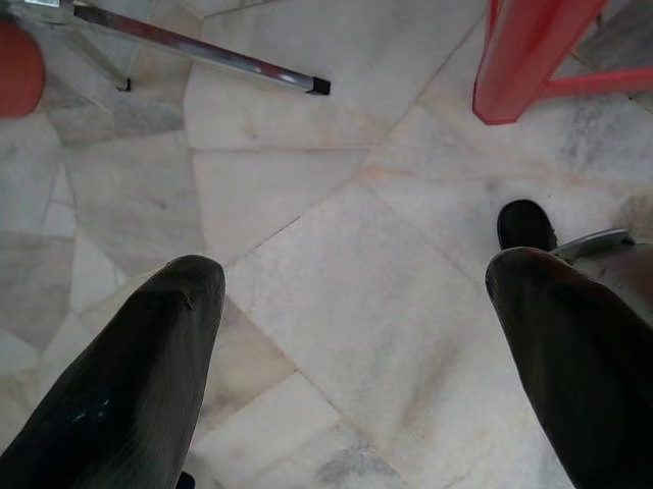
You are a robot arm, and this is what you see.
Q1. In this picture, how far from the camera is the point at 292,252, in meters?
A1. 0.688

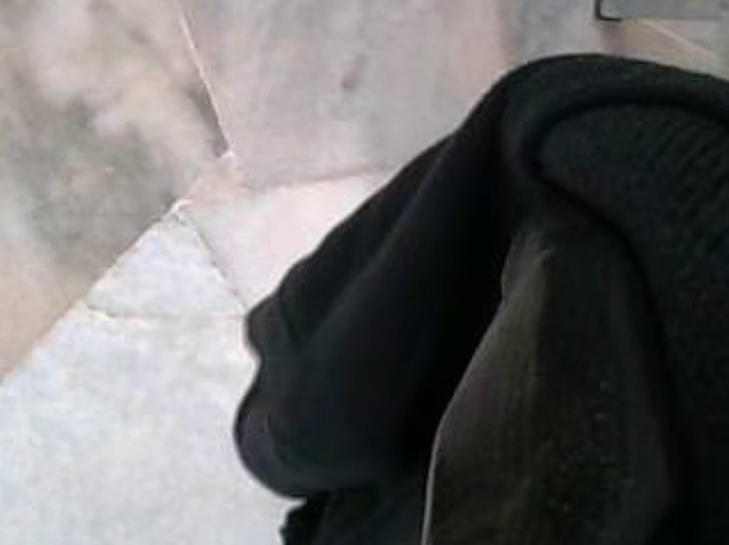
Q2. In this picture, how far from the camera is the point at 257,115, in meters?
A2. 0.741

